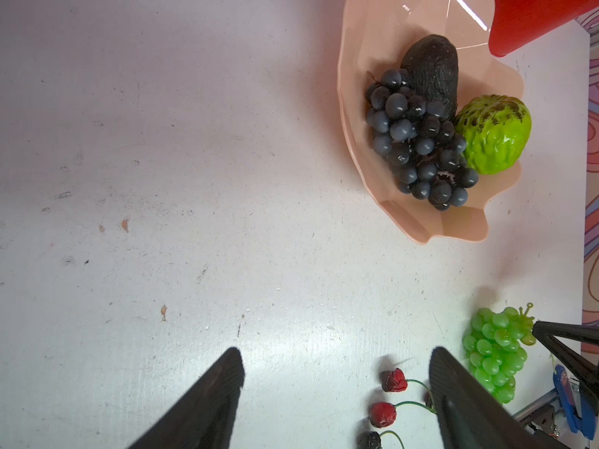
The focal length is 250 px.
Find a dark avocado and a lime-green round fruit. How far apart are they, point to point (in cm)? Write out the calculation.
Dark avocado: pixel (432, 70), depth: about 23.5 cm
Lime-green round fruit: pixel (493, 134), depth: about 23.7 cm
Gap across the image: about 8.0 cm
Depth gap = 23.7 - 23.5 = 0.2 cm
Distance = sqrt(gap across the image^2 + depth gap^2) = sqrt(8.0^2 + 0.2^2) = 8.0 cm
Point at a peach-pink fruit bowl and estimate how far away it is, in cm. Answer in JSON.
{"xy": [459, 232], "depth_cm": 25.7}
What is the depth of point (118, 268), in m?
0.171
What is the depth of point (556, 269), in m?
0.494
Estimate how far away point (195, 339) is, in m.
0.194
